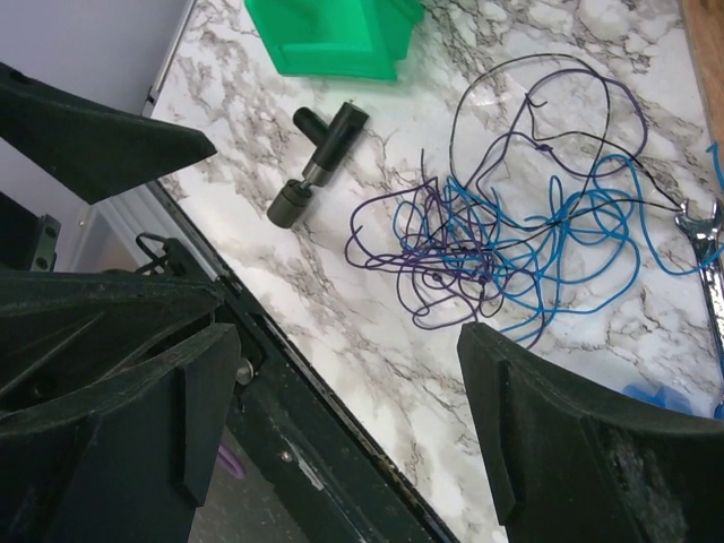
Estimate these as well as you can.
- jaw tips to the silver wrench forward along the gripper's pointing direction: 110 millimetres
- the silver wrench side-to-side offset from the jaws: right by 214 millimetres
